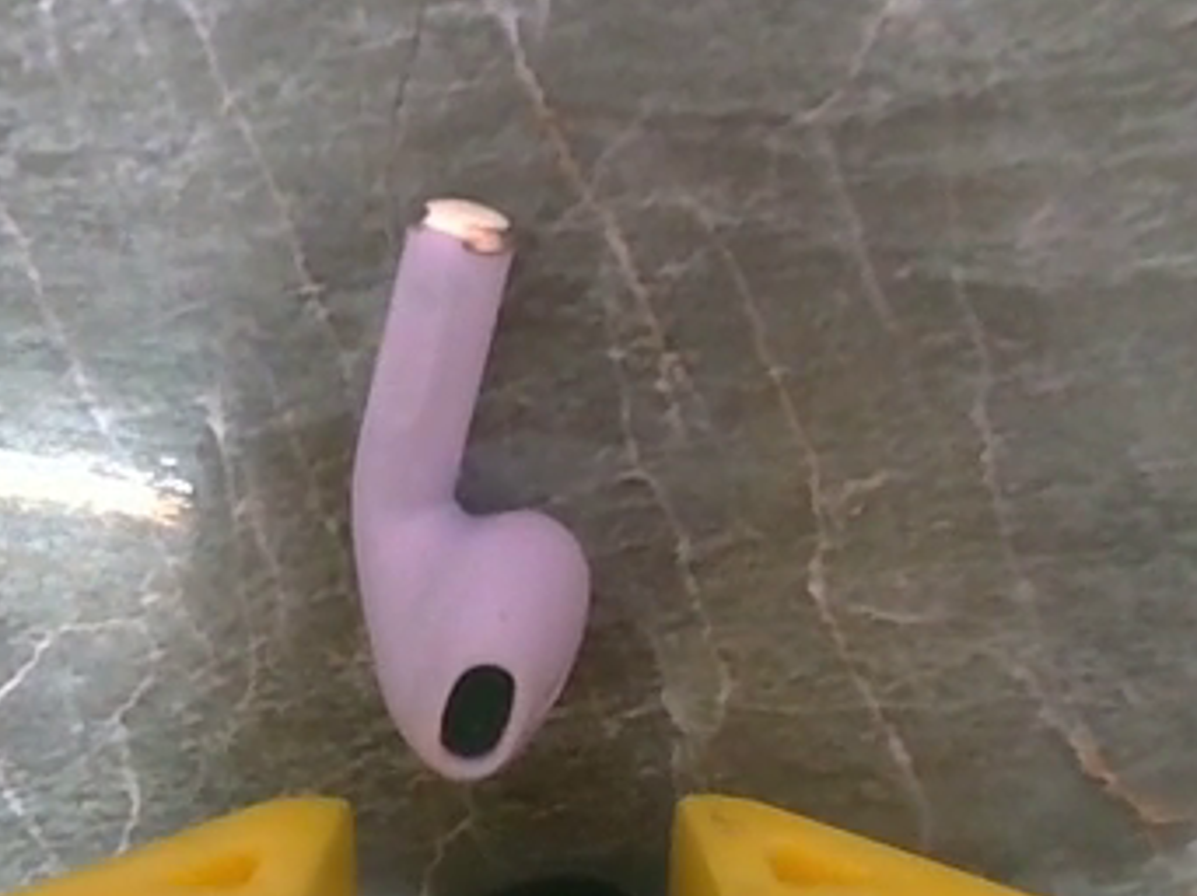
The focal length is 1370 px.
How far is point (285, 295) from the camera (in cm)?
8.4
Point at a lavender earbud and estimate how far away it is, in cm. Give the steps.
Pixel: (477, 600)
Opposite edges: (406, 242), (509, 757)
Span in pixels = sqrt((509 - 406)**2 + (757 - 242)**2) = 525 px
Actual span ~ 3.0 cm
Distance from the camera = focal length * actual span / span in pixels = 1370 * 3.0 / 525 = 7.8 cm
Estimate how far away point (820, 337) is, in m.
0.081
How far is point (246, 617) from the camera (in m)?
0.092
